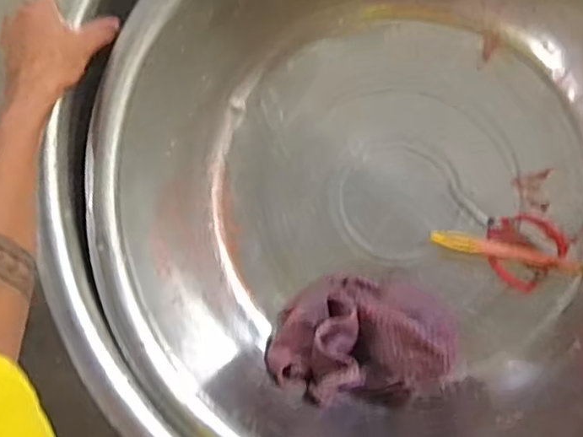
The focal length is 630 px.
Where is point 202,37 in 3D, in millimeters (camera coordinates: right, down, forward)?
(-96, -194, 679)

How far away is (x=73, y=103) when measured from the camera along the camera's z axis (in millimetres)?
611

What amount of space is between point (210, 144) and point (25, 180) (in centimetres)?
29.1

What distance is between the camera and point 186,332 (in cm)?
64.7

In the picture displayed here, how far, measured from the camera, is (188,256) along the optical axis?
716 millimetres

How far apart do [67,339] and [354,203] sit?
35.6 centimetres

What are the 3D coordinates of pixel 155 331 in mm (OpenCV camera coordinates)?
(-131, 109, 609)

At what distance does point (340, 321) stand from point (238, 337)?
12.0 centimetres

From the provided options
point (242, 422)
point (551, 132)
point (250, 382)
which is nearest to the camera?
point (242, 422)

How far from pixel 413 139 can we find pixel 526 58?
0.520ft

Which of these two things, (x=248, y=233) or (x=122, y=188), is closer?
(x=122, y=188)

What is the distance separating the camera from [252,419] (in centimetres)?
61.2

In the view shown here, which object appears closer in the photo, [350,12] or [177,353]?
[177,353]

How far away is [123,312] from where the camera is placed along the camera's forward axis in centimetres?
59.9

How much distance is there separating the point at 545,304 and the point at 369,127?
0.938 feet

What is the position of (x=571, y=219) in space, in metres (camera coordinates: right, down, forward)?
(0.321, 0.001, 0.729)

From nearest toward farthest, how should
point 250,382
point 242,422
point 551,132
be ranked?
point 242,422
point 250,382
point 551,132

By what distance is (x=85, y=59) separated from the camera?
0.60 metres

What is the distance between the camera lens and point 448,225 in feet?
2.44

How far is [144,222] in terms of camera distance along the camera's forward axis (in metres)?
0.66

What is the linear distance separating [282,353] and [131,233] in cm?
21.9

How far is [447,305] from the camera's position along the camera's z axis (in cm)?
73.7

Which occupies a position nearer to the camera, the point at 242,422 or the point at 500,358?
the point at 242,422
